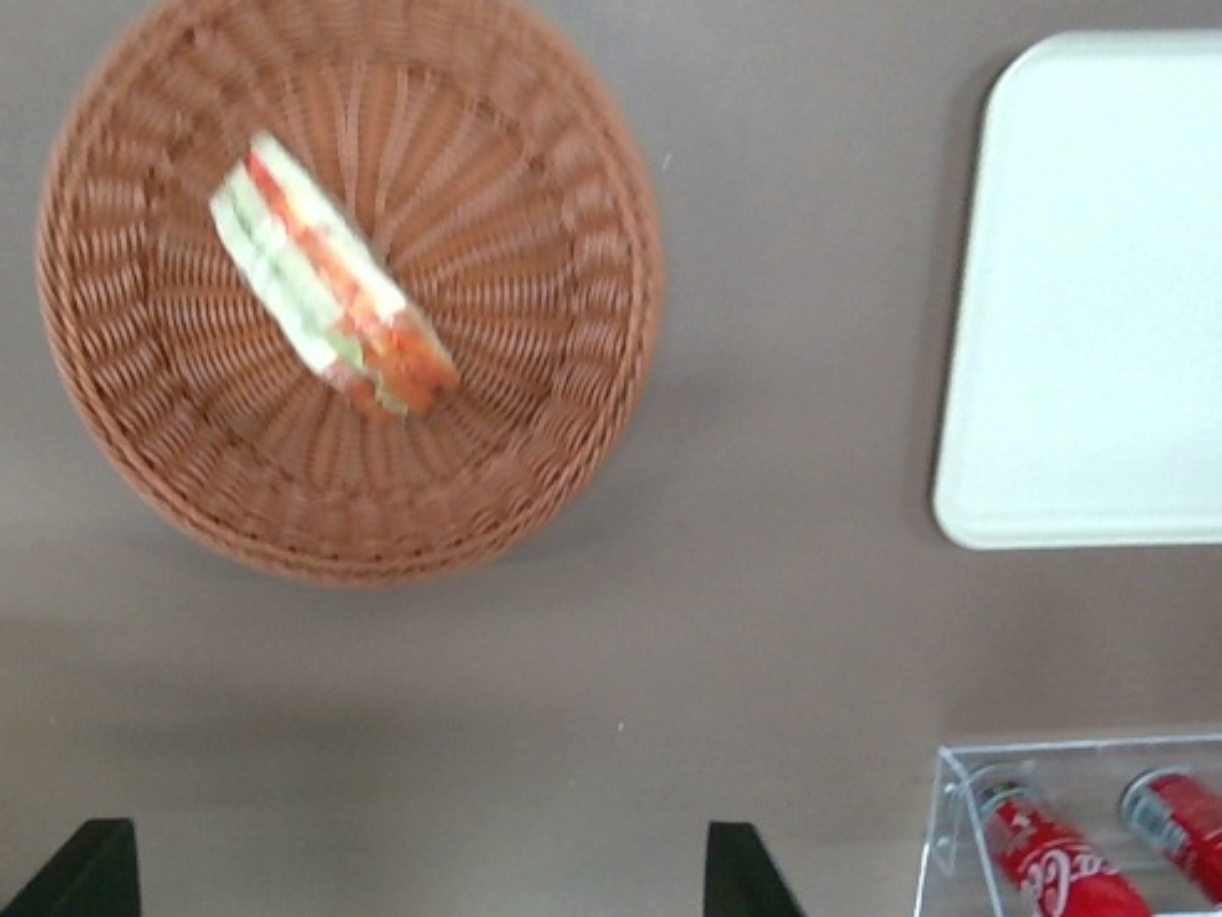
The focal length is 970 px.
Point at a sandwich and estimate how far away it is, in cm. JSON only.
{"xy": [334, 301], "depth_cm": 40.4}
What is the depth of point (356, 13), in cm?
43.2
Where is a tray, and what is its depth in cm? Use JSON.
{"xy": [1118, 291], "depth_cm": 51.0}
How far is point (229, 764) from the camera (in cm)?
59.6
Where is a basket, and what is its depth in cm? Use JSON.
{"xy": [145, 441], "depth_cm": 48.3}
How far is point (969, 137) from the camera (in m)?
0.485
